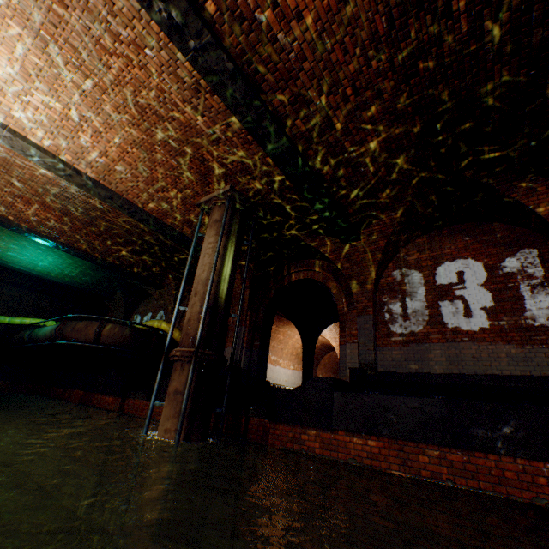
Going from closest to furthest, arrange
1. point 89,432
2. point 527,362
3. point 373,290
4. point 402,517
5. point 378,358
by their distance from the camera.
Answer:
point 402,517 < point 527,362 < point 378,358 < point 373,290 < point 89,432

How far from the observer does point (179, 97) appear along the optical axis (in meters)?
5.12

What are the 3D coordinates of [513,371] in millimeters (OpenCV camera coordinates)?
(5164, 2086, 5934)

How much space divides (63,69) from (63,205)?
5175 millimetres

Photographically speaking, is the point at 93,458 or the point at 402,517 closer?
the point at 402,517

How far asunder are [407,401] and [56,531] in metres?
11.3

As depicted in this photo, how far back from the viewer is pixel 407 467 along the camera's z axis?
4.56 m

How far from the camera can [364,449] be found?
16.5 ft

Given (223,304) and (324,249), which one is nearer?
(223,304)

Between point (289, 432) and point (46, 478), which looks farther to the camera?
point (46, 478)

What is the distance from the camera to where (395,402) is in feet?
16.3

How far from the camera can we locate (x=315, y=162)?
597cm

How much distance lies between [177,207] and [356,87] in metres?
5.62

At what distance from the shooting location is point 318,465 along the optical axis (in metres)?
5.36

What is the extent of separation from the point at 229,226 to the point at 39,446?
14.0 metres

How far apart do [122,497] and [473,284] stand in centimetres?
1181

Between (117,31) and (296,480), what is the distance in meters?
8.48

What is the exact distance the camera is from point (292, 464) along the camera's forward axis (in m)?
5.65

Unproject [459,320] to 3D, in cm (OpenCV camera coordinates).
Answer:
(463, 115, 688)

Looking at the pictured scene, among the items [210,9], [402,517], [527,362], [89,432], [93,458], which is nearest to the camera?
[210,9]

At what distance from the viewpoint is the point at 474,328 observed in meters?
6.63

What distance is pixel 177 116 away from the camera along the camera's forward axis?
5559mm

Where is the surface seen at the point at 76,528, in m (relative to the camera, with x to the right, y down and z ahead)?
(-6.08, 7.82, 8.44)
